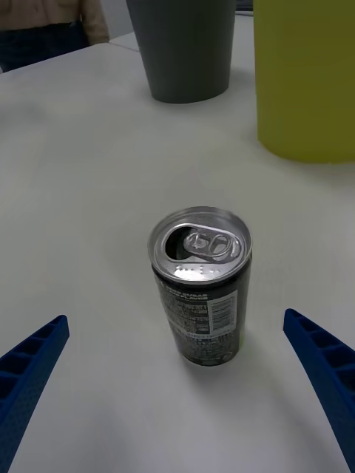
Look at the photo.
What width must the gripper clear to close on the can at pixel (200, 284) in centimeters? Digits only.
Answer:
4.7
